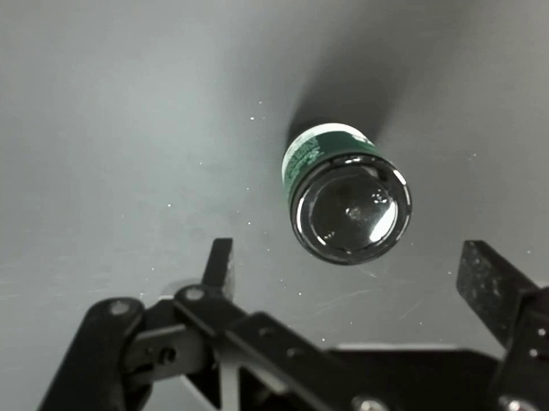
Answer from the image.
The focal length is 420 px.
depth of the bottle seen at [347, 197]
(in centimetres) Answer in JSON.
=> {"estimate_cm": 21}
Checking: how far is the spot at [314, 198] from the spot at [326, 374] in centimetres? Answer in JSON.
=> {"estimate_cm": 14}
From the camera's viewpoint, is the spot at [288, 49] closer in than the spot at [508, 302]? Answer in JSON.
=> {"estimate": false}
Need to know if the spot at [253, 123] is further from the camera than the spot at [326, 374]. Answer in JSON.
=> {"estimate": true}
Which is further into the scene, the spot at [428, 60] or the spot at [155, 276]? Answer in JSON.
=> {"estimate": "spot at [155, 276]"}
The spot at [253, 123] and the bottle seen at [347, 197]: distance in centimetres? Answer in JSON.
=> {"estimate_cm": 13}
